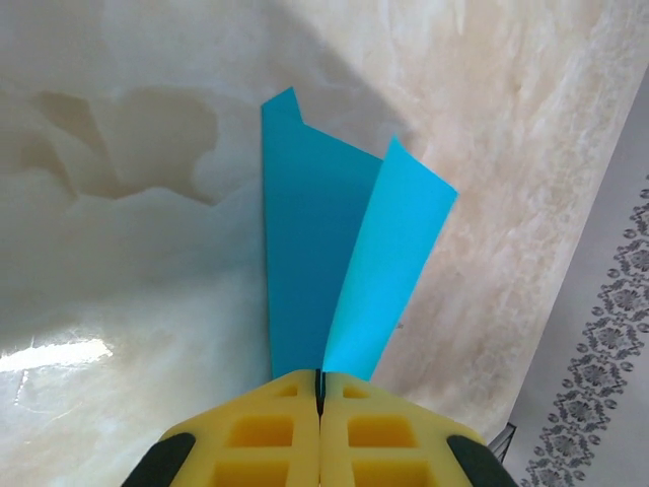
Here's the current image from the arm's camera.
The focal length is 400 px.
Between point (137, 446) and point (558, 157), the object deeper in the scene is point (558, 157).
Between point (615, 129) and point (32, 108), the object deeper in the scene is point (615, 129).
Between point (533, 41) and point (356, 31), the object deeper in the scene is point (533, 41).
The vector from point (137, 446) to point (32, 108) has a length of 3.8 inches.
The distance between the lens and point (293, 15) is 4.3 inches.
